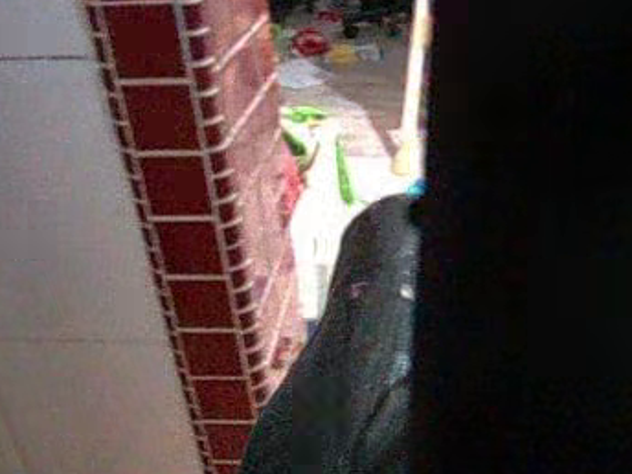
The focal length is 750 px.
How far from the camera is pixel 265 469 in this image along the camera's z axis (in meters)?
0.065

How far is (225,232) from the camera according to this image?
1.770 ft

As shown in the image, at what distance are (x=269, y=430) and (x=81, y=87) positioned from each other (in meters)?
0.470

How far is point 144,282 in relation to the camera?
1.908ft

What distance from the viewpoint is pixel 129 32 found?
1.545 feet

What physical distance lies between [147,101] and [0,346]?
0.279 meters

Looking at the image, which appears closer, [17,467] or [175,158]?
[175,158]

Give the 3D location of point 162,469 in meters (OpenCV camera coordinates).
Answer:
(-0.136, 0.208, 0.701)

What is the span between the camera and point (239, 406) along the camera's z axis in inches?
24.89

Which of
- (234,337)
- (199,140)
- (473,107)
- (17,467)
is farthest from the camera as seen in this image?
(17,467)

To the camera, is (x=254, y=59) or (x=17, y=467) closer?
(x=254, y=59)

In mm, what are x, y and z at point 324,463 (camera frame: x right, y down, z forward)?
(1, 19, 63)

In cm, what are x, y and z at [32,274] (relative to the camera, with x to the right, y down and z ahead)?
(-21.2, 2.8, 60.1)

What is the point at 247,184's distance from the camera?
557 mm

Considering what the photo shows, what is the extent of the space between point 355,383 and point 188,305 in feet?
1.721

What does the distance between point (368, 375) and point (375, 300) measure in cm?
1.1

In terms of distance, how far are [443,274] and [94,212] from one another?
0.530 m

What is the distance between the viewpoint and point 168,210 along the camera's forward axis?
21.12 inches

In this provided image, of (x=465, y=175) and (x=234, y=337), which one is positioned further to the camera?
(x=234, y=337)

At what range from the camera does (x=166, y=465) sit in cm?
69.9

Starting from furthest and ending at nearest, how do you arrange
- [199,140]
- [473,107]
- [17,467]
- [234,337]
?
[17,467]
[234,337]
[199,140]
[473,107]

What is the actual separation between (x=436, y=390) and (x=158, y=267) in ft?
1.727

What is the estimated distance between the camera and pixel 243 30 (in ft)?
1.791
